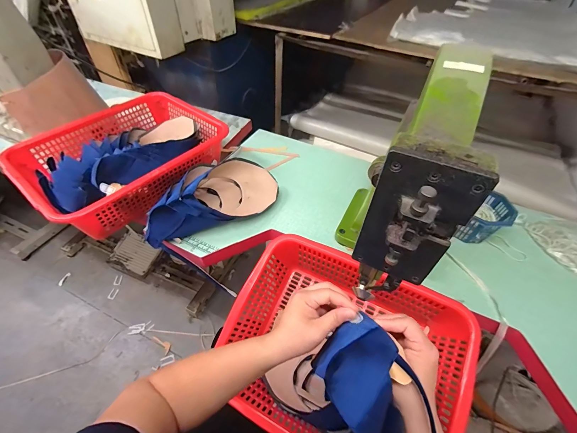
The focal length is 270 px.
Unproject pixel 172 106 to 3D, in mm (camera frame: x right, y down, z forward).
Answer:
(-340, -325, 803)

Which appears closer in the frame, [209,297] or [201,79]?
[209,297]

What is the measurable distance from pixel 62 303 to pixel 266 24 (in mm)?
1605

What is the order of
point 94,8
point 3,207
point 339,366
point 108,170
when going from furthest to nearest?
point 3,207
point 94,8
point 108,170
point 339,366

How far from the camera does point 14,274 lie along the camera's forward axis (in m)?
1.280

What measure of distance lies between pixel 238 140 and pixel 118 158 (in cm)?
38.5

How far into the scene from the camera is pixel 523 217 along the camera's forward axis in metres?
0.661

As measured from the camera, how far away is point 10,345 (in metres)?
1.104

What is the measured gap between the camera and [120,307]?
1223 millimetres

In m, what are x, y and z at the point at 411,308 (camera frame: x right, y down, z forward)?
(0.259, 0.194, 0.574)

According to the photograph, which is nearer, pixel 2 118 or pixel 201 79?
pixel 2 118

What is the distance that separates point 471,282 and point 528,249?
18.1 cm

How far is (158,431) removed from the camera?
31.6 centimetres

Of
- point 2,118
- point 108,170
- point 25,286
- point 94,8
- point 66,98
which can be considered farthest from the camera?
point 25,286

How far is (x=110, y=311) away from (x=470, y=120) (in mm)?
1442

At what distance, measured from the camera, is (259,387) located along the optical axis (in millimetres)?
542

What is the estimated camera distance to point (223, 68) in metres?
1.349

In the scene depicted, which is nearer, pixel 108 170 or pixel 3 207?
pixel 108 170

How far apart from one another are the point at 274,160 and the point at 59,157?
0.535 metres

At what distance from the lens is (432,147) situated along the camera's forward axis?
209 mm

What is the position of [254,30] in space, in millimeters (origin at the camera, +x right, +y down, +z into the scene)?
(-165, -914, 1340)

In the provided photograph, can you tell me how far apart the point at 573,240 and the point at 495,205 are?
0.540 ft

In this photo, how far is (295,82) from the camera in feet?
6.759
